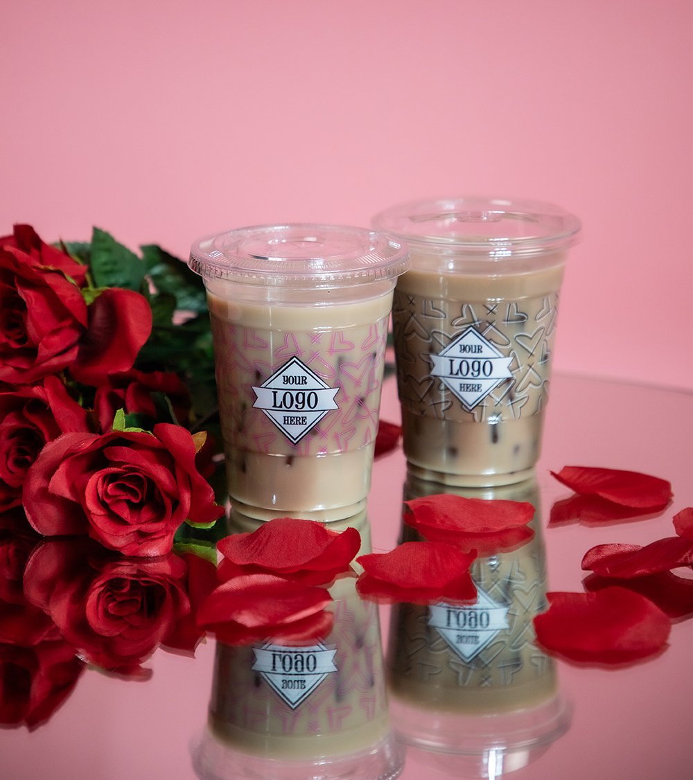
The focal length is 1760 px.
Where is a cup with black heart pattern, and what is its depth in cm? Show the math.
Position in the image: (476, 333)
Opposite edges: (466, 485), (486, 199)
Size in pixels = √((486 − 466)² + (485 − 199)²) = 287 px
True size ≈ 13.6 cm
Depth = focal length × true size ÷ size in pixels = 1760 × 13.6 ÷ 287 = 83.4 cm
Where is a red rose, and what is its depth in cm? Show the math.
Position in the image: (119, 488)
Opposite edges: (24, 488), (210, 488)
Size in pixels = 210 − 24 = 186 px
True size ≈ 7.8 cm
Depth = focal length × true size ÷ size in pixels = 1760 × 7.8 ÷ 186 = 73.8 cm
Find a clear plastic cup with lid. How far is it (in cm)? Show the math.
Position in the image: (299, 359)
Opposite edges: (299, 224), (299, 514)
Size in pixels = 514 − 224 = 290 px
True size ≈ 12.9 cm
Depth = focal length × true size ÷ size in pixels = 1760 × 12.9 ÷ 290 = 78.3 cm
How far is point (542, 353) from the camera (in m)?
0.844
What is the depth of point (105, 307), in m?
0.800
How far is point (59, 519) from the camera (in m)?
0.766
